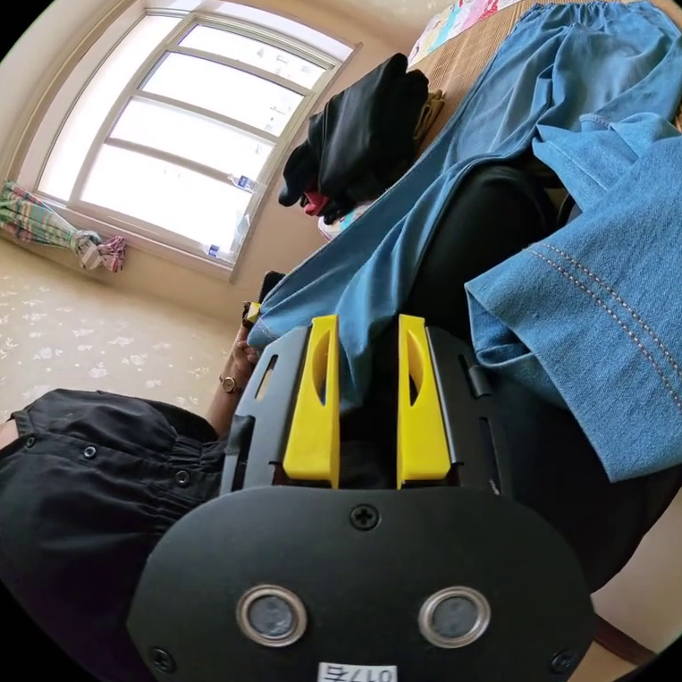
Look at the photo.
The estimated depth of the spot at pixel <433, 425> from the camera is 69 mm.
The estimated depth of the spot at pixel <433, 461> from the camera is 61 mm.
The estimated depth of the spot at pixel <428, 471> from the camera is 59 mm.
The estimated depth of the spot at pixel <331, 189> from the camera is 599 mm.
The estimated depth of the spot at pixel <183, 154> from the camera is 1262 mm.
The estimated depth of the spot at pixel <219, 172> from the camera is 1386 mm.
